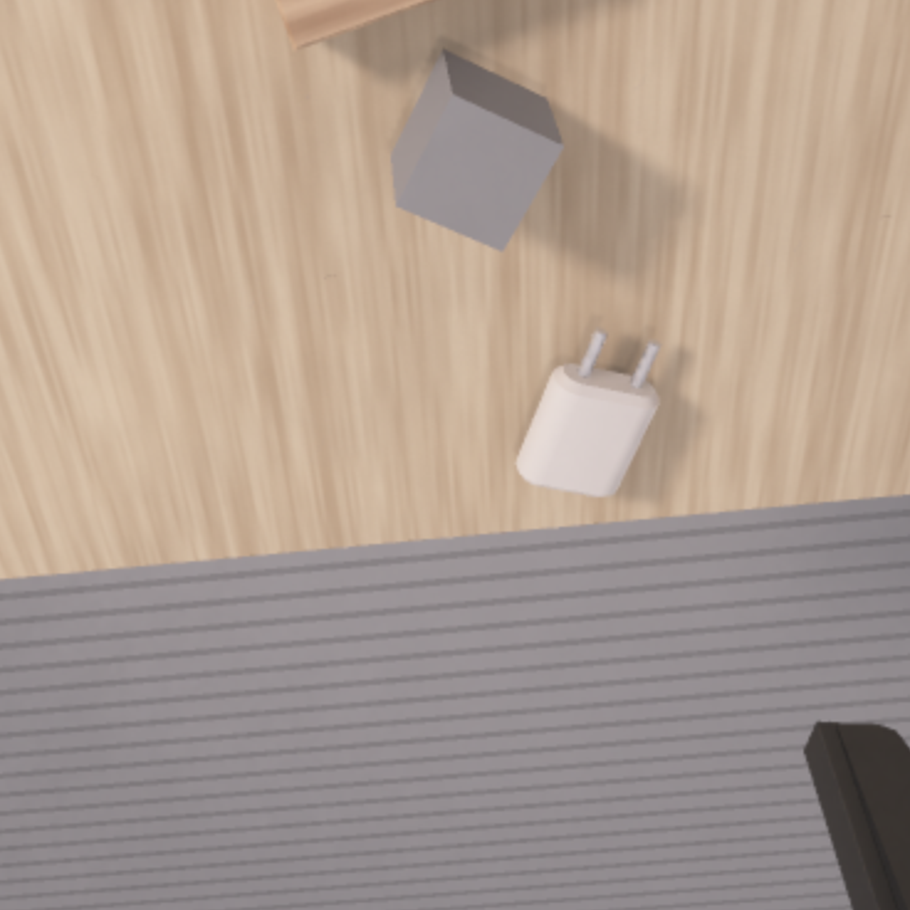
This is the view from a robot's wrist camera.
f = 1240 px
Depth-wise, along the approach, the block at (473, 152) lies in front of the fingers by 24 cm.
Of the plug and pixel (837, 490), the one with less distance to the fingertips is the plug.
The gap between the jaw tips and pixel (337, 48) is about 27 cm.
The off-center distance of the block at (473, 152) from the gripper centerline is 3 cm right.
